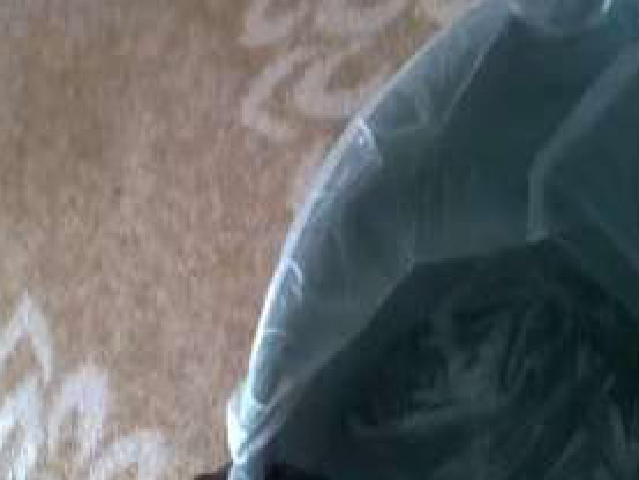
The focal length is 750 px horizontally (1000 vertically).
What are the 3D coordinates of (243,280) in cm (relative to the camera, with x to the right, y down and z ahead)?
(-5.0, 2.0, 49.0)

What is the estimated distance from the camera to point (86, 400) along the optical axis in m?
0.460

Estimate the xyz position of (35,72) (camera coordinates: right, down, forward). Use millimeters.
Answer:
(-201, -89, 514)

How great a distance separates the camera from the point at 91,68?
1.689ft

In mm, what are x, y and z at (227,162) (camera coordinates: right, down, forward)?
(-63, -39, 506)

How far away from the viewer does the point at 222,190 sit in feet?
1.646

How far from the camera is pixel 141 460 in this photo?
448mm

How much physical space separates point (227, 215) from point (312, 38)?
116 mm

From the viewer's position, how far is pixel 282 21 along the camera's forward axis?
0.536 meters

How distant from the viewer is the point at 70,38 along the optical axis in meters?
0.521

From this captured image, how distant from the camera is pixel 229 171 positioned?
50.4 centimetres

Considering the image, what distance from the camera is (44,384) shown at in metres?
0.463

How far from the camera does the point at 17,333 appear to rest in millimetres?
472
